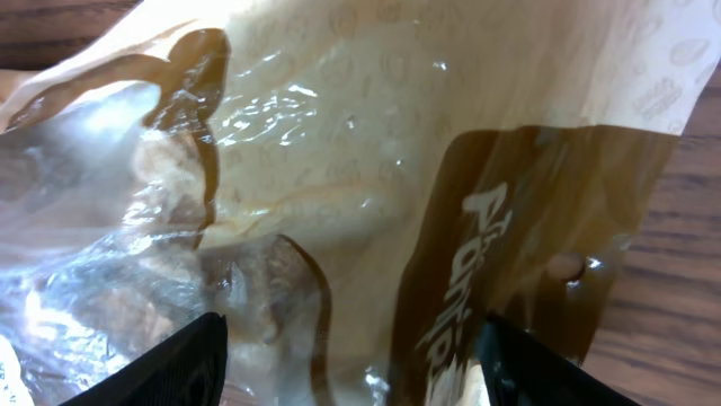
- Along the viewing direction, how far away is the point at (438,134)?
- 83 mm
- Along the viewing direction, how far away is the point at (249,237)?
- 95 mm
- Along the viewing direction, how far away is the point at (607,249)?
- 85 mm
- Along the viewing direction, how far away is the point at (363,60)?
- 82 mm
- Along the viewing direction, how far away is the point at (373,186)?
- 87 mm
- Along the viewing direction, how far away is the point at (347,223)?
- 90 mm
